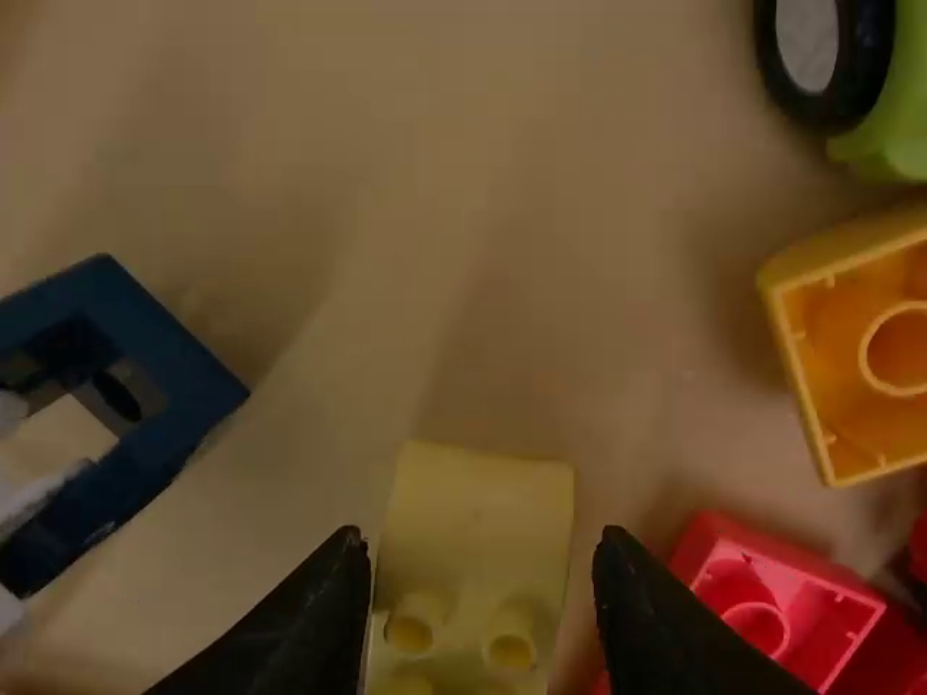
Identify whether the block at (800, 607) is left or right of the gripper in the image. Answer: Right.
